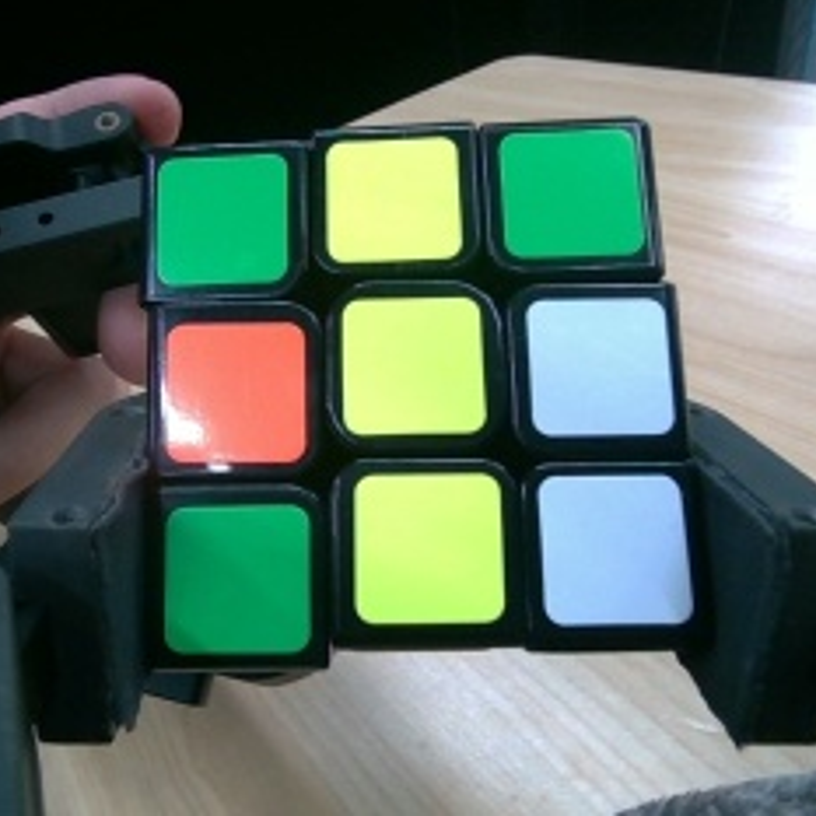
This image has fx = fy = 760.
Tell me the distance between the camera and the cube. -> 0.082 metres
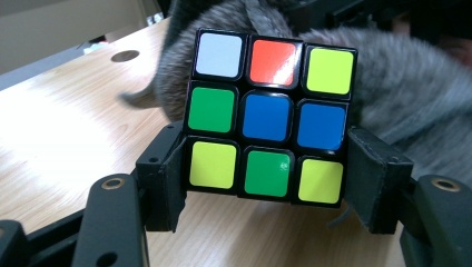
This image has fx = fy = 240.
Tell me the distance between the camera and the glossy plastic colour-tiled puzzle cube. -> 0.086 metres
